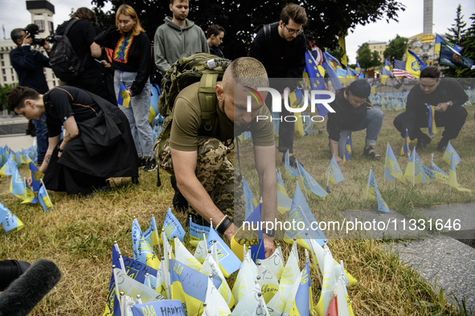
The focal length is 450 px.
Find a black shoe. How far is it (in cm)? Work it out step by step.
Position in the image: (178, 197)
Endpoints: (171, 176), (183, 212)
Span in pixels = sqrt((183 - 171)^2 + (212 - 176)^2) = 38 px
Actual span: about 23.6 cm
Depth = focal length * actual span / span in pixels = 450 * 23.6 / 38 = 279.5 cm
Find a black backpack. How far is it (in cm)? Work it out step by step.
Position in the image: (66, 57)
Endpoints: (67, 23), (67, 82)
Span in pixels = 82 - 23 = 59 px
Actual span: about 48.6 cm
Depth = focal length * actual span / span in pixels = 450 * 48.6 / 59 = 370.7 cm
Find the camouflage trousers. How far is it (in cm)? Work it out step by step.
Position in the image: (211, 174)
Endpoints: (166, 139), (244, 206)
Span in pixels = sqrt((244 - 166)^2 + (206 - 139)^2) = 103 px
Actual span: about 56.5 cm
Depth = focal length * actual span / span in pixels = 450 * 56.5 / 103 = 246.8 cm
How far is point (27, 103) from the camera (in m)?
3.260
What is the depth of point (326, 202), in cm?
194.5
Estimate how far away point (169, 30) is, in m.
3.520
